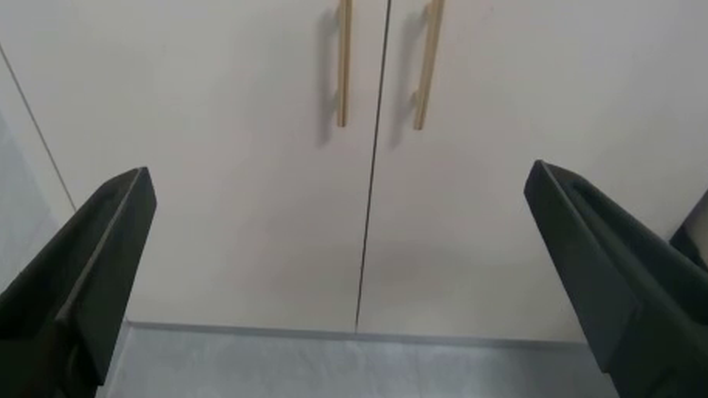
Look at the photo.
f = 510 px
> Any cabinet doors in view?
Yes
